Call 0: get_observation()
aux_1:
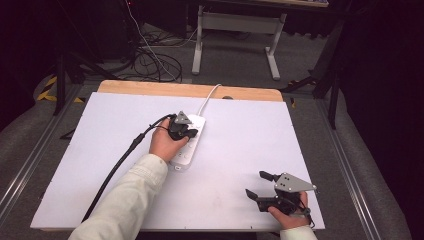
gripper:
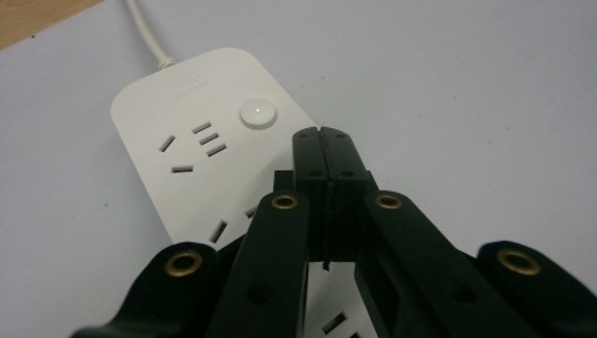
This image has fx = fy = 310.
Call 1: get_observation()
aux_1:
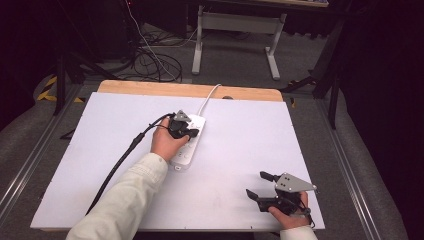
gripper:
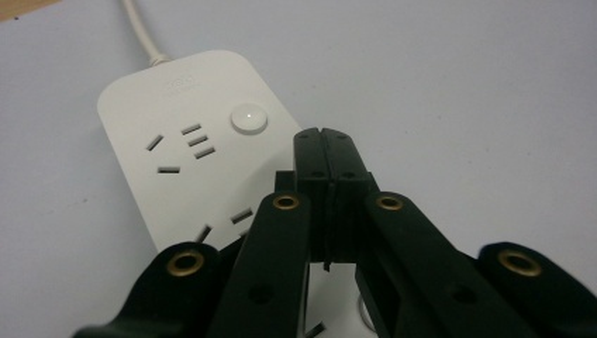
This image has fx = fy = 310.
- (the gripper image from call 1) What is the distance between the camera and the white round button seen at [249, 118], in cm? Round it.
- Close to 12 centimetres.
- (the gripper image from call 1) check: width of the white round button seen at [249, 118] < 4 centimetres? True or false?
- True.
